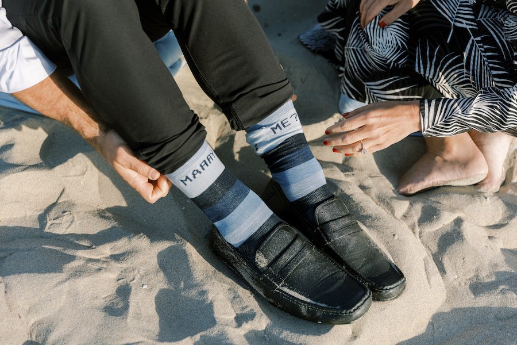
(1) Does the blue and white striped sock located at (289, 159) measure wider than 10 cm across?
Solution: No.
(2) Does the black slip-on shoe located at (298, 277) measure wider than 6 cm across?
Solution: Yes.
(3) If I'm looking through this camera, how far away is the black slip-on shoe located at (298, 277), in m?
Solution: Roughly 0.865 m from the viewpoint.
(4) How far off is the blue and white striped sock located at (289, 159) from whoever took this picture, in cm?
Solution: 92.1 cm from the camera.
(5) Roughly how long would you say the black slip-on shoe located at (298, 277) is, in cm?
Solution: About 26.2 cm.
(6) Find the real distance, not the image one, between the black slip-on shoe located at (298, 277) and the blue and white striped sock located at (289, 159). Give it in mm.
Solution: It comes to 190 mm.
